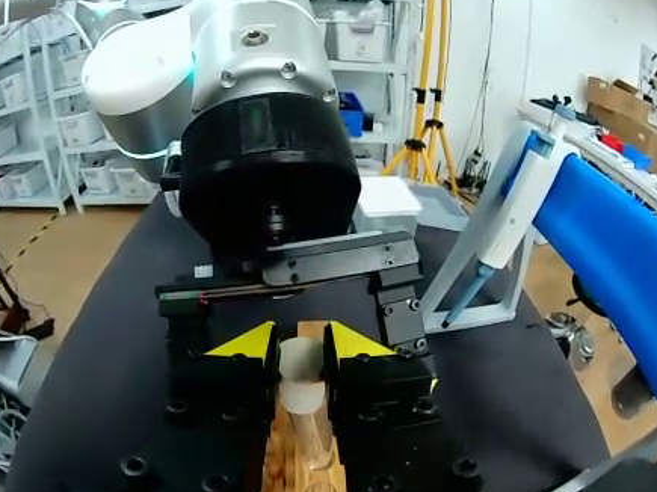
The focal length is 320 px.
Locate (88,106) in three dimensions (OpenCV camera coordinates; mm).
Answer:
(-1927, -1079, 1836)

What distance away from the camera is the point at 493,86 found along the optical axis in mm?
2091

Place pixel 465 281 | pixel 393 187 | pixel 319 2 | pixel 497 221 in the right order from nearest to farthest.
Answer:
pixel 497 221
pixel 465 281
pixel 393 187
pixel 319 2

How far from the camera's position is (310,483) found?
177 millimetres

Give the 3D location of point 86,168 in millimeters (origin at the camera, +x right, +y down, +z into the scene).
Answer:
(-1748, -521, 1772)

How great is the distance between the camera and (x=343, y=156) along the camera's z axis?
0.330ft

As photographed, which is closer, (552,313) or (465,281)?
(465,281)

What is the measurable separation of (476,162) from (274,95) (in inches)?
106.79

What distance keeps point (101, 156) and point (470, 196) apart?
2921 millimetres

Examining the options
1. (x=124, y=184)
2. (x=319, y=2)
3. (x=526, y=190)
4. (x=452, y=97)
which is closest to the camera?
(x=526, y=190)

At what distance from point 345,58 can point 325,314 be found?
1494mm

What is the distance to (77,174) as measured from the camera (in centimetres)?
188.3

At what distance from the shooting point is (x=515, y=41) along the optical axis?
1851mm

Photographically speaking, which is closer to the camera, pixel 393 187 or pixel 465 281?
pixel 465 281

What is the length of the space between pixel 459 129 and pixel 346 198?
101.65 inches

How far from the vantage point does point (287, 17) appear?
16.3 centimetres

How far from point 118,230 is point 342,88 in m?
1.831

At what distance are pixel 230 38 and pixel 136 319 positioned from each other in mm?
382

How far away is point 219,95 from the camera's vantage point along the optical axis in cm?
15.4

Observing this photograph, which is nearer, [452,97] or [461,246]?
[461,246]

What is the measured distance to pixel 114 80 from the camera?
0.564 ft

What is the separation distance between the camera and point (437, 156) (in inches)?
92.89

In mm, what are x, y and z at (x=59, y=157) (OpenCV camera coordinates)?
(-2162, -652, 1814)
